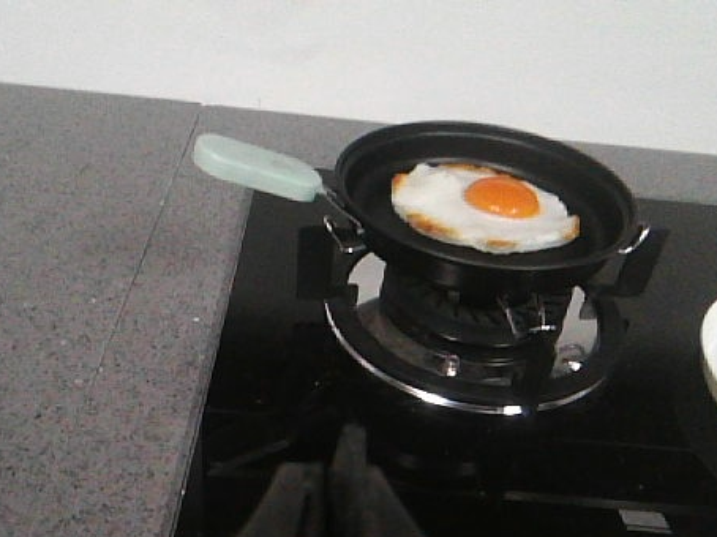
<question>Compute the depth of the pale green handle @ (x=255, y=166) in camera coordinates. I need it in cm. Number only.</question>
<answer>36.6</answer>
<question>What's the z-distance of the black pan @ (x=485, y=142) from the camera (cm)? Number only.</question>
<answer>48.0</answer>
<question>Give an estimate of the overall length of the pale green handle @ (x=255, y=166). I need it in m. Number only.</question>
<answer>0.065</answer>
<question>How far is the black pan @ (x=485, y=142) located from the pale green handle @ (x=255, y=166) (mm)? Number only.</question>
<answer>178</answer>
